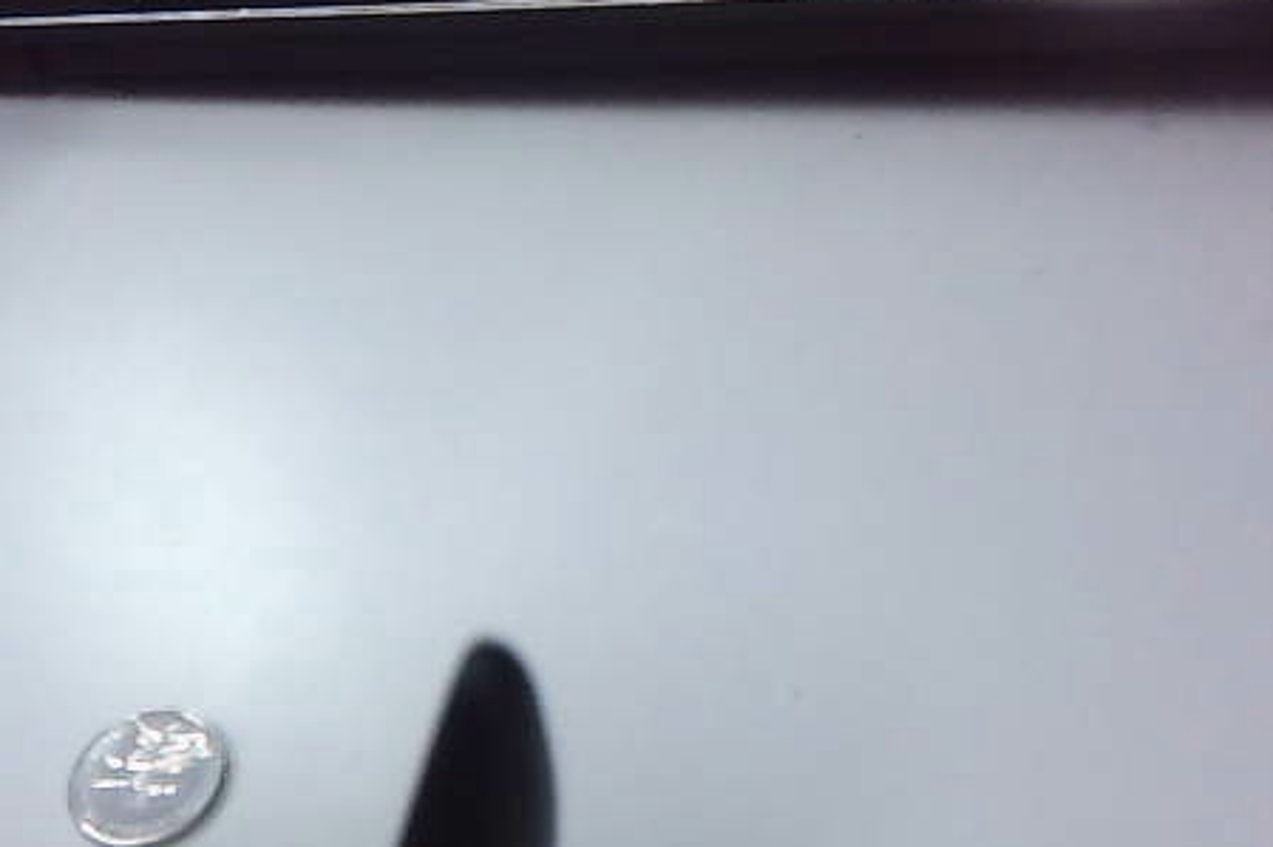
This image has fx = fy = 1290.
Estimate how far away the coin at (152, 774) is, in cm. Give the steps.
Actual size ≈ 1.8 cm
Endpoints: (90, 837), (204, 723)
Size in the image = √((204 - 90)² + (837 - 723)²) = 161 px
Distance = focal length · actual size / size in the image = 1290 · 1.8 / 161 = 14.4 cm
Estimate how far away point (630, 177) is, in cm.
21.7
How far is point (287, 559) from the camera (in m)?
0.170
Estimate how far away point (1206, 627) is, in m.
0.145
